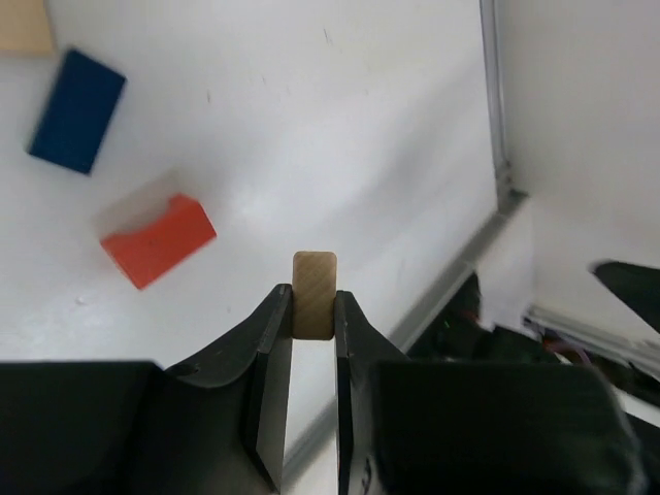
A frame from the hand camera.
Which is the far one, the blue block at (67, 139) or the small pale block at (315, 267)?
the blue block
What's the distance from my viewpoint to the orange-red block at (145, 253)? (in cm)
24.0 centimeters
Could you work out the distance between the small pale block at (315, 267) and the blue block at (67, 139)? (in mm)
164 millimeters
